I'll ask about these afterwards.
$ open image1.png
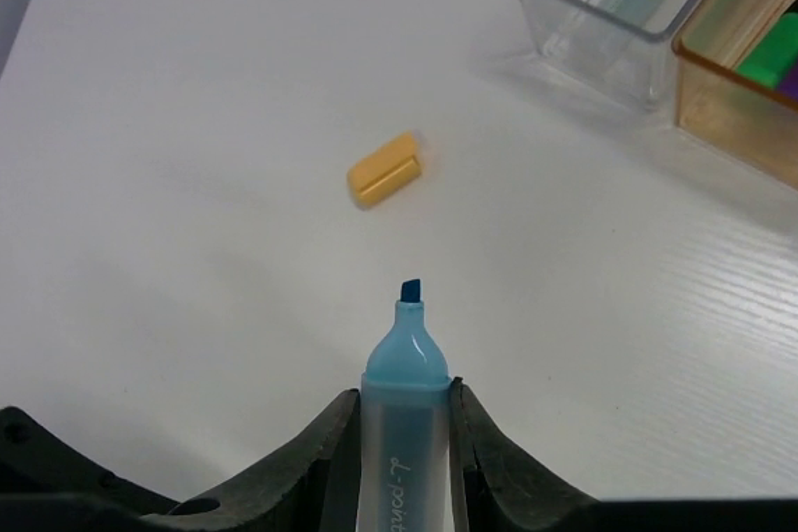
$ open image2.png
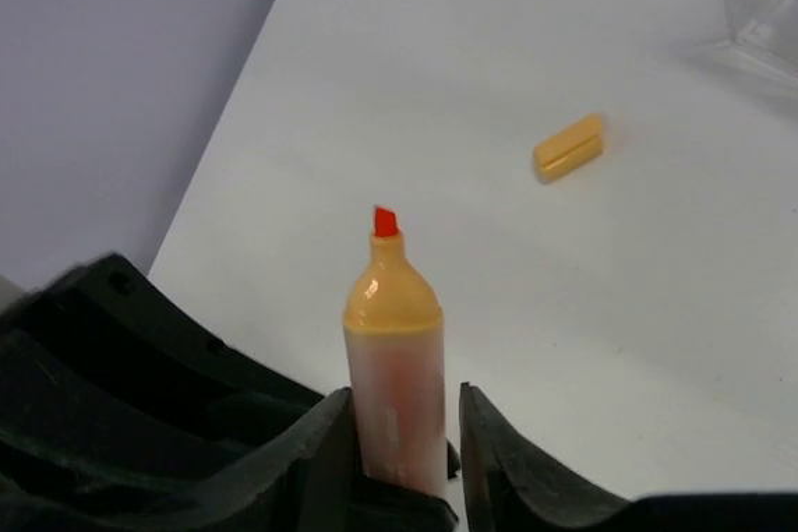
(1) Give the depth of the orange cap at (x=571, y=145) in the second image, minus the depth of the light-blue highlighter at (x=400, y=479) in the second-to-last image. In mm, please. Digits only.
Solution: 182
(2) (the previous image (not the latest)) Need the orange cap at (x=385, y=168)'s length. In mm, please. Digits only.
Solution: 43
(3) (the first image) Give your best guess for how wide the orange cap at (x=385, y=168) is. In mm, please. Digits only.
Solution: 24
